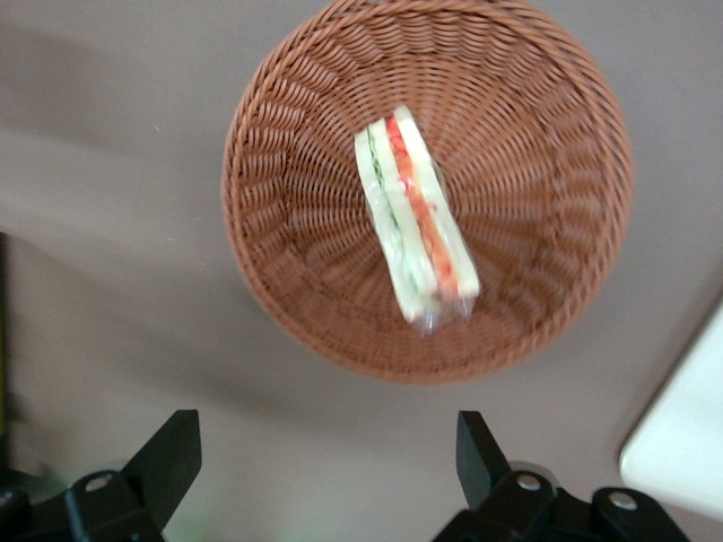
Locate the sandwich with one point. (x=416, y=221)
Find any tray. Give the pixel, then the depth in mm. (x=682, y=435), 410 mm
